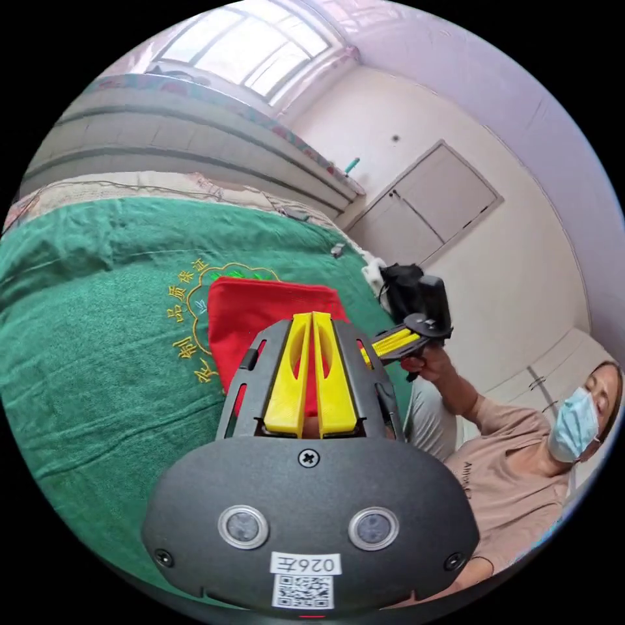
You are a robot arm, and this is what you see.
Say the depth of the point at x=382, y=238.
(1) 1.388 m (2) 2.280 m (3) 0.845 m
=> 2
Is the point at x=359, y=301 or is the point at x=370, y=239 the farther one from the camera?
(1) the point at x=359, y=301 (2) the point at x=370, y=239
=> 2
Of the point at x=408, y=362 and the point at x=311, y=188, which one is farther from the camera?
(1) the point at x=311, y=188 (2) the point at x=408, y=362
=> 1
What distance separates the point at x=231, y=266 from the camera?
(1) 1.548 m (2) 0.339 m (3) 0.724 m (4) 3.307 m
=> 2
Estimate depth: the point at x=273, y=468.
(1) 0.022 m (2) 0.042 m
=> 2
Estimate, in the real 3D scene, the distance from the point at x=311, y=188 to the point at x=231, y=266.
(1) 1.083 m (2) 1.801 m
=> 2
